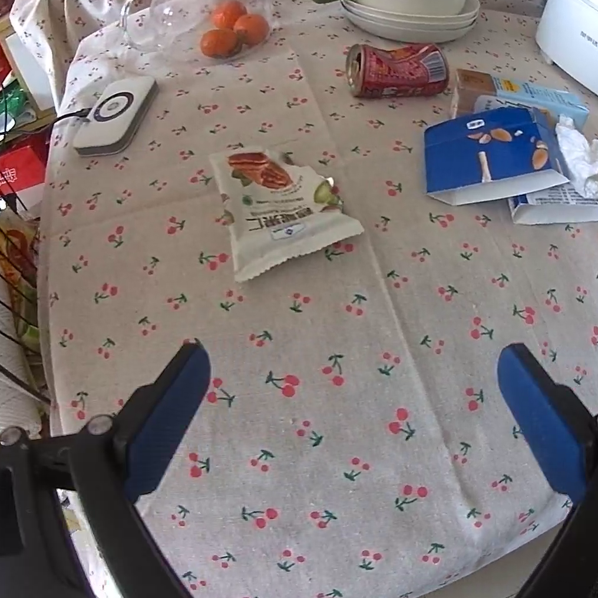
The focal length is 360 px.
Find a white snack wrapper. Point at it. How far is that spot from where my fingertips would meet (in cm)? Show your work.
Where the fingertips would meet: pixel (351, 343), depth ≈ 13.1 cm
White snack wrapper: pixel (274, 214), depth ≈ 22.1 cm
Forward = object depth - fingertip depth = 22.1 - 13.1 = 9.0 cm
Right of the fingertips ≈ -4.8 cm
Down from the fingertips ≈ -5.6 cm
Distance = √(forward² + right² + down²) = √(9.0² + (-4.8)² + (-5.6)²) = 11.6 cm
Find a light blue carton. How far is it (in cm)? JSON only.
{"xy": [534, 92], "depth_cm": 25.3}
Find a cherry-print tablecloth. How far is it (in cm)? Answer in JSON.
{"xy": [368, 325], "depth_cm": 20.2}
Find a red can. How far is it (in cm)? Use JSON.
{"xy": [398, 70], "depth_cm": 28.7}
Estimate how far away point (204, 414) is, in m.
0.166
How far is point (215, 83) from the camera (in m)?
0.301
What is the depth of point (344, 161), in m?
0.261
